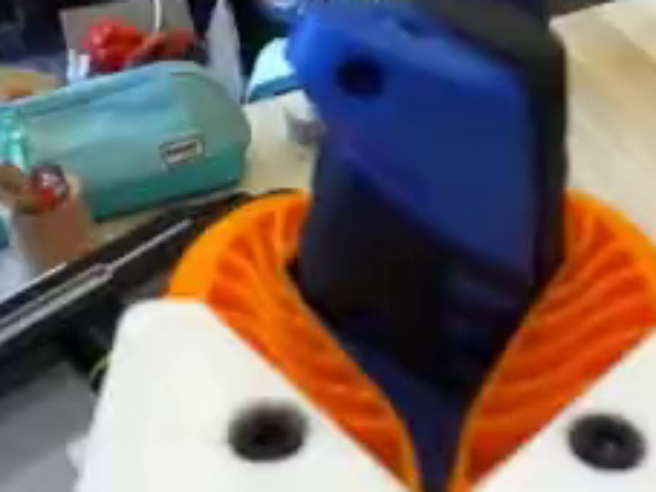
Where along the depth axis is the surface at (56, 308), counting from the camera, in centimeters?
Somewhere near 27.7 cm.

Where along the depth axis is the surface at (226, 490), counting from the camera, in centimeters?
11.3 cm from the camera.

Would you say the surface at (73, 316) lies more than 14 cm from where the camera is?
Yes

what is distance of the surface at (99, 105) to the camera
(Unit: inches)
Around 30.7 in.

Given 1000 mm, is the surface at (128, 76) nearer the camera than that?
Yes

